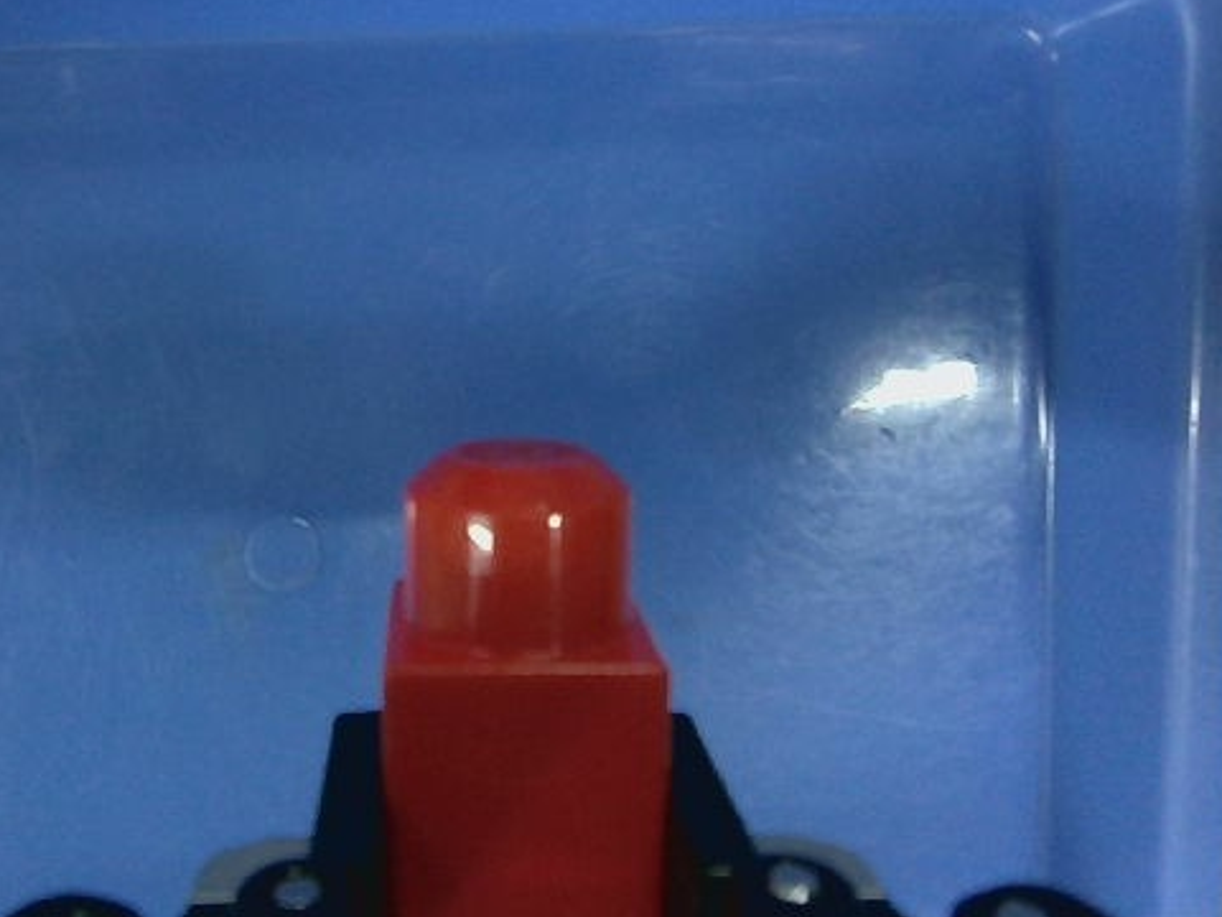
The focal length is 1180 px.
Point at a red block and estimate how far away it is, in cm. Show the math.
Location: (525, 696)
Edge pixels: (385, 699), (668, 699)
Size in the image = 668 - 385 = 283 px
Physical size: about 3.2 cm
Distance from the camera = focal length * physical size / size in the image = 1180 * 3.2 / 283 = 13.3 cm
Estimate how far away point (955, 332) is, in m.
0.26
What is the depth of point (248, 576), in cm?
25.4
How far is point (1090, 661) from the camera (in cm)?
26.6
